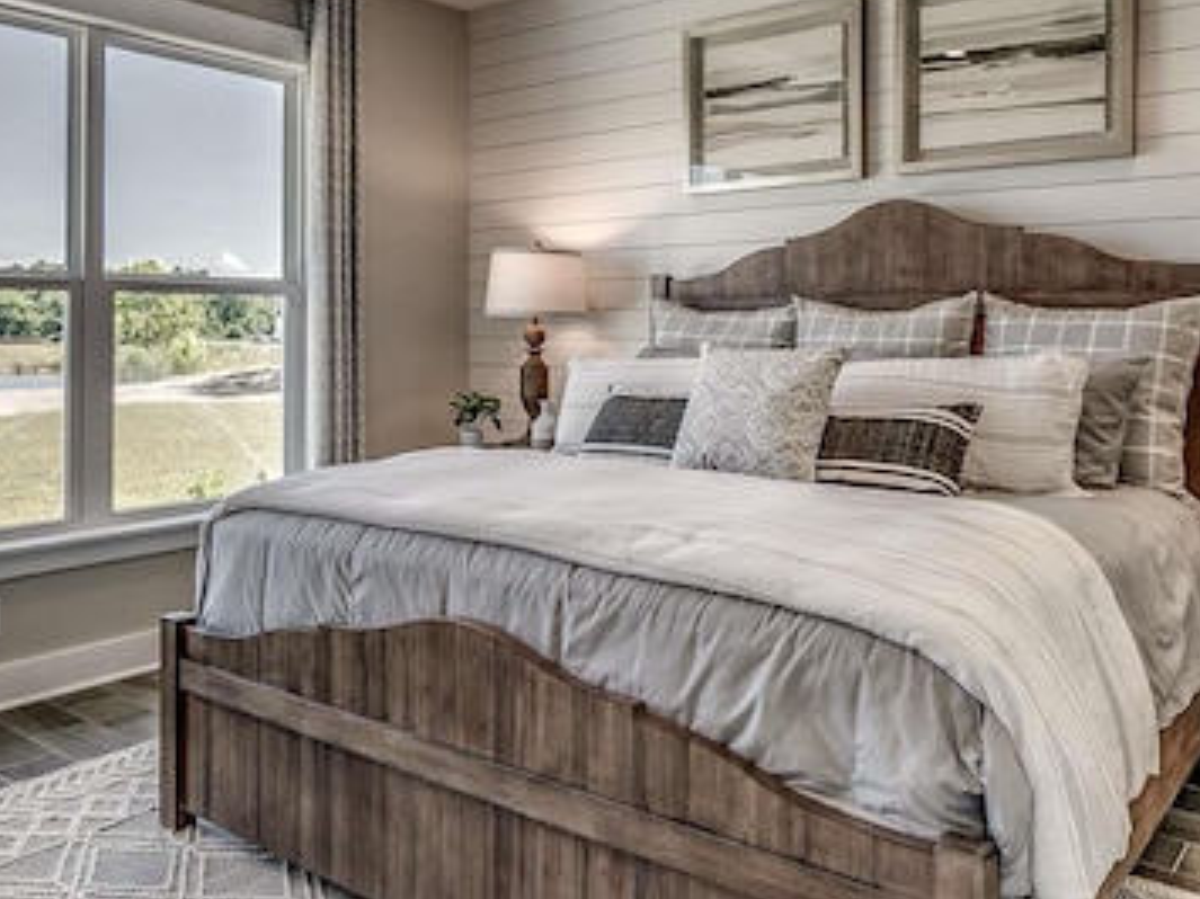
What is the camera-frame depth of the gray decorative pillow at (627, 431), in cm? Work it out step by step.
Edges: (590, 423), (679, 430)
Real size across the view ≈ 25.3 cm
Size in pixels = √((679 − 590)² + (430 − 423)²) = 89 px
Focal length ≈ 1140 px
Distance = focal length × real size / size in pixels = 1140 × 25.3 / 89 = 324.1 cm
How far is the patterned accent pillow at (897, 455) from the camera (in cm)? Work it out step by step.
Edges: (821, 438), (967, 451)
Real size across the view ≈ 35.0 cm
Size in pixels = √((967 − 821)² + (451 − 438)²) = 147 px
Distance = focal length × real size / size in pixels = 1140 × 35.0 / 147 = 271.4 cm
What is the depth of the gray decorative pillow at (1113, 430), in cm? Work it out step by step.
Edges: (1119, 356), (1097, 489)
Real size across the view ≈ 34.5 cm
Size in pixels = √((1119 − 1097)² + (489 − 356)²) = 135 px
Distance = focal length × real size / size in pixels = 1140 × 34.5 / 135 = 291.3 cm
